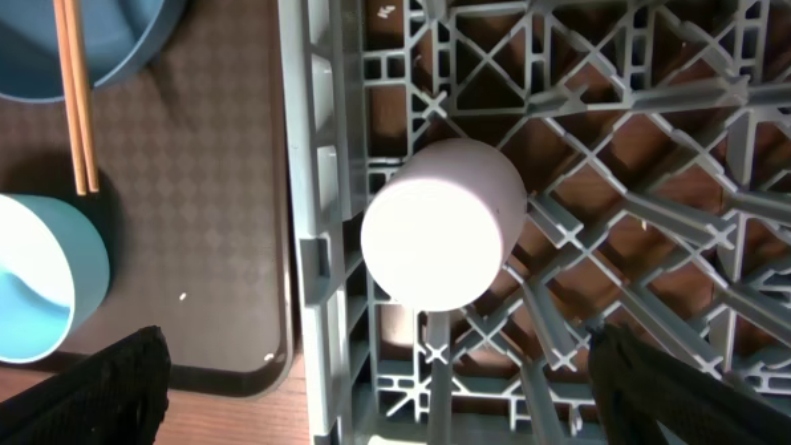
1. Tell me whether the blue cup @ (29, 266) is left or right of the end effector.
Left.
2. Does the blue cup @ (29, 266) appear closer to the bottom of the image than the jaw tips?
Nope.
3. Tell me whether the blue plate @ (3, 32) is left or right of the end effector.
Left.
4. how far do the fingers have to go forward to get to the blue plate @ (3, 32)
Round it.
~24 cm.
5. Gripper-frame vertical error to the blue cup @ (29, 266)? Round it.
Down: 11 cm.
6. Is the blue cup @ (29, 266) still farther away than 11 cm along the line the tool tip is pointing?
Yep.
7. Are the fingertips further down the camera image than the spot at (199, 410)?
Nope.
